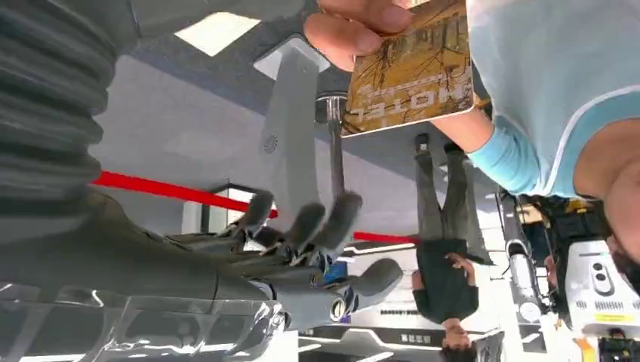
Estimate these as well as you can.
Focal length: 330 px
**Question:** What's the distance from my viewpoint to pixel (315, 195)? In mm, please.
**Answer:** 1408

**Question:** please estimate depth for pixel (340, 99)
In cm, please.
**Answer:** 192.1

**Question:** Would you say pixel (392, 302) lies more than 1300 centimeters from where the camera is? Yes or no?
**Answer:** No.

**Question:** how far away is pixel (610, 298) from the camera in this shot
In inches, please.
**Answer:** 45.4

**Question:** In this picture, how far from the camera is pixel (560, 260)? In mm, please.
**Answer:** 1276

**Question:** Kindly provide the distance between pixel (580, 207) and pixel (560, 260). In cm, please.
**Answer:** 22.7

